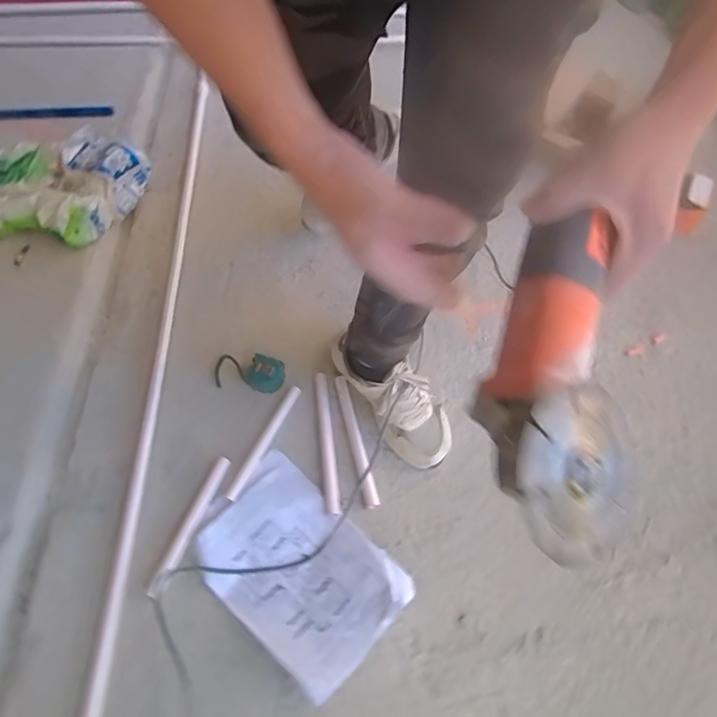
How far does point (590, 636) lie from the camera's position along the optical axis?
727mm

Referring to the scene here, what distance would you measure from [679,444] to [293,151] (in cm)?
85.8

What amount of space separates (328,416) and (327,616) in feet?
1.044

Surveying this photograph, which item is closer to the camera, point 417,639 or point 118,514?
point 417,639

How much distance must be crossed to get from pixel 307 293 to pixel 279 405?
26.7 cm

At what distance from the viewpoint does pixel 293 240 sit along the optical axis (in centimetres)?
110.8

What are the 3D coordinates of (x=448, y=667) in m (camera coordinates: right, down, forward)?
(0.126, 0.432, 0.709)

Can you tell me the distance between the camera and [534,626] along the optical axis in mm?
733

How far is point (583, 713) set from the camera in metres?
0.675

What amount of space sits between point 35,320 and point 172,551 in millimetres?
557

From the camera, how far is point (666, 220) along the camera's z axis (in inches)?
13.88

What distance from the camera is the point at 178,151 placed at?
128.1cm

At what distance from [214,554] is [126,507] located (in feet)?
0.546

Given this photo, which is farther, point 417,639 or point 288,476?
point 288,476

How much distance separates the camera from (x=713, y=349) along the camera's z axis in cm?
96.9

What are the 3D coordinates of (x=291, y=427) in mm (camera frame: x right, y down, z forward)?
(-118, 120, 882)

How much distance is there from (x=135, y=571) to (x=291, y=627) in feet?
0.805

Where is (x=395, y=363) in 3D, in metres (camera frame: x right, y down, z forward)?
(0.060, 0.008, 0.811)

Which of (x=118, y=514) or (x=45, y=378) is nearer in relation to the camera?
(x=118, y=514)

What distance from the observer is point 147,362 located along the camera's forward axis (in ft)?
3.243

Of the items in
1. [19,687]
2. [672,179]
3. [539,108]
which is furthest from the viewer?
[19,687]

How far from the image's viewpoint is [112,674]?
68.9cm

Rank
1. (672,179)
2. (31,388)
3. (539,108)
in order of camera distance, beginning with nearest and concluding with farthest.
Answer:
1. (672,179)
2. (539,108)
3. (31,388)
